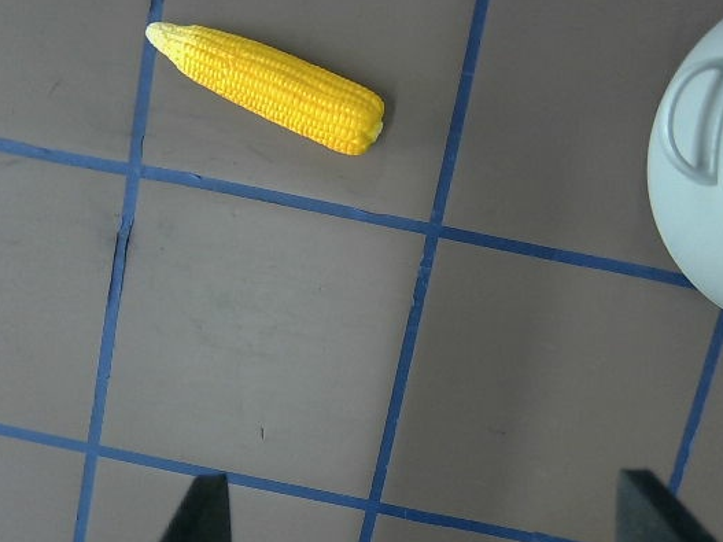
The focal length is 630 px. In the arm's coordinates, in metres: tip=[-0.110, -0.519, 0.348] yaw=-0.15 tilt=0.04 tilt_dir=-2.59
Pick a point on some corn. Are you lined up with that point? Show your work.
Corn: at (292, 92)
Where the gripper would land: (397, 274)
Gap right in the picture ≈ -0.073 m
Gap up in the picture ≈ 0.136 m
Picture right, in the arm's axes = (cos(yaw), sin(yaw)) = (cos(-0.15), sin(-0.15)) = (0.989, -0.149)
Picture up, in the arm's axes = (-sin(yaw), cos(yaw)) = (0.149, 0.989)
Move = gap right · picture right + gap up · picture up = -0.073 · (0.989, -0.149) + 0.136 · (0.149, 0.989) = (-0.052, 0.145) m
Goal = tip + move = (-0.110, -0.519) + (-0.052, 0.145) = (-0.162, -0.374) m
Length of the move = √((-0.052)² + 0.145²) = 0.154 m
Lined up (within 0.02 m)? 0.154 ≥ 0.02, so no
